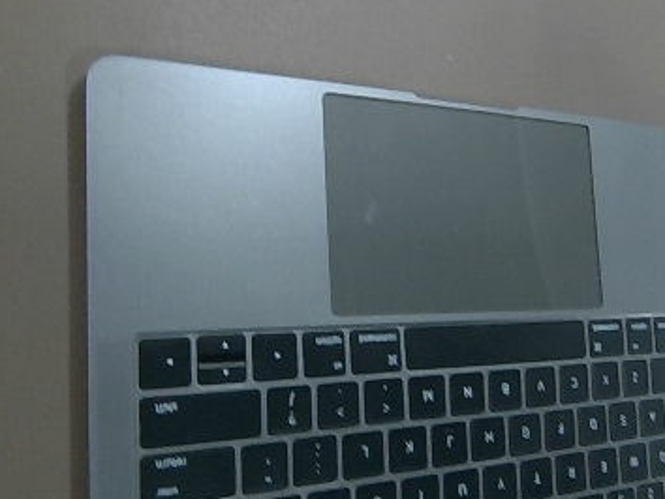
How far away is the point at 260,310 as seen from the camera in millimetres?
315

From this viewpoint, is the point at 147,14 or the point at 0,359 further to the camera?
the point at 147,14

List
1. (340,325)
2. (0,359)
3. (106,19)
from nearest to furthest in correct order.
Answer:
(0,359) < (106,19) < (340,325)

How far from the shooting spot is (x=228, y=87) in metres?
0.32

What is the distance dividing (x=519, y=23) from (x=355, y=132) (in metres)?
0.11

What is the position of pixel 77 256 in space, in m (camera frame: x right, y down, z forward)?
(-0.082, 0.002, 0.296)

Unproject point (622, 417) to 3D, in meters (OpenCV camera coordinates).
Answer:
(0.132, 0.077, 0.387)

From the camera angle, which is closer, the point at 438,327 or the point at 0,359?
the point at 0,359

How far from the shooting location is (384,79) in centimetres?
35.4

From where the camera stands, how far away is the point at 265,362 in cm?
31.4

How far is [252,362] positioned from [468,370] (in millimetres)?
93

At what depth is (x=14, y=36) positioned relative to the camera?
11.57 inches

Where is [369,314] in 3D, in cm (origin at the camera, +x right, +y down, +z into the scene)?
(1.4, 2.5, 33.5)

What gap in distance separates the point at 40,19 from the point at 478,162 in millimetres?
176

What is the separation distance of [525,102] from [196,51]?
0.15 metres

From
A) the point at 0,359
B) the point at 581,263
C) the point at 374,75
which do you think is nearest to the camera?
the point at 0,359

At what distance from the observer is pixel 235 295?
31.2 centimetres

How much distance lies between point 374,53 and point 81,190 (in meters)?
0.13

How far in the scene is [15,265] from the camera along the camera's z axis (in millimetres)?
287

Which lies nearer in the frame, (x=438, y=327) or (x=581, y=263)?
(x=438, y=327)

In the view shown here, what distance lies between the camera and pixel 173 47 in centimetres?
31.7

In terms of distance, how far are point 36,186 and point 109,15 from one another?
6.5 centimetres

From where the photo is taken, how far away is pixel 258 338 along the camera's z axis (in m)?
0.31
